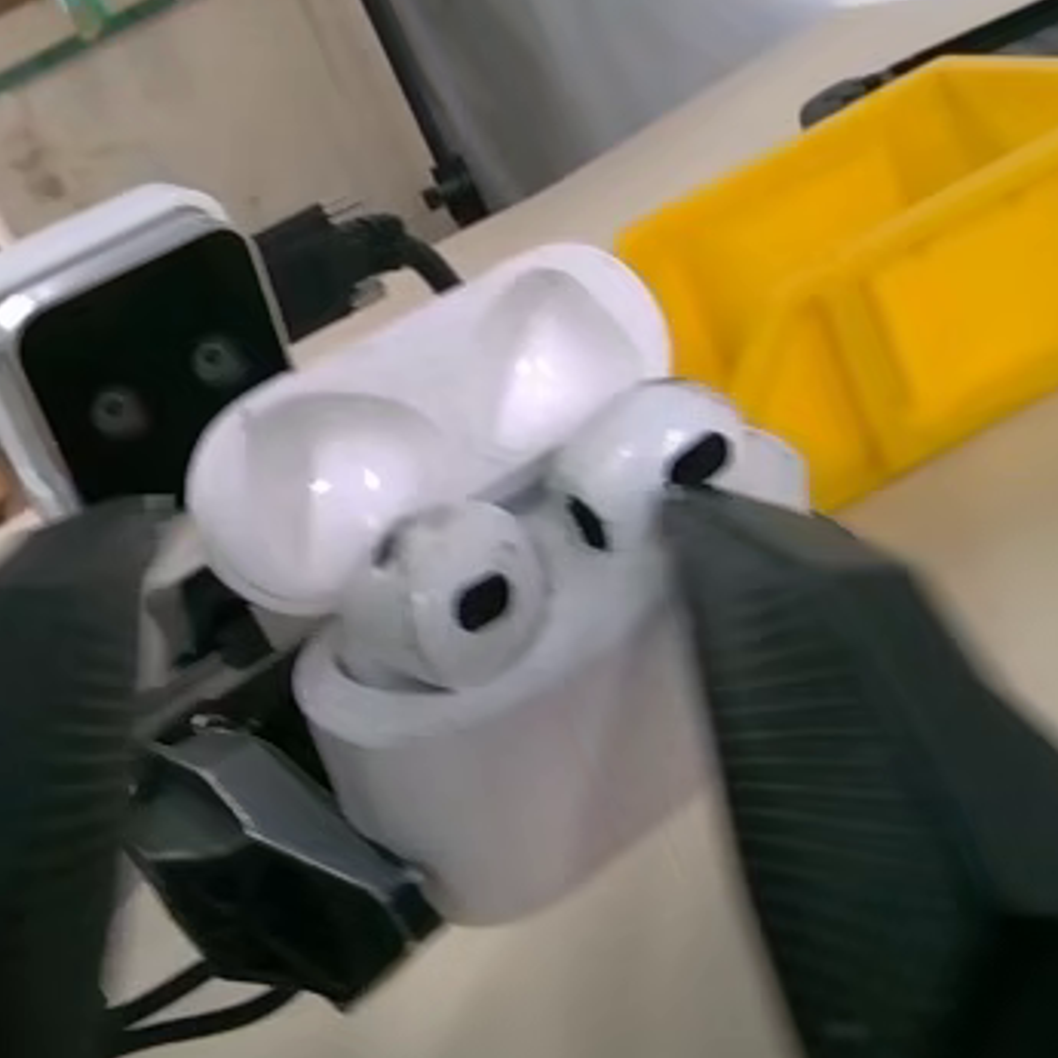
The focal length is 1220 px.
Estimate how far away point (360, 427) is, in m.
0.112
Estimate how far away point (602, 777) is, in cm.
10.2
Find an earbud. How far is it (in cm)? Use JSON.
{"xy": [452, 593], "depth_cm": 10.0}
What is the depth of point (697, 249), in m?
0.447
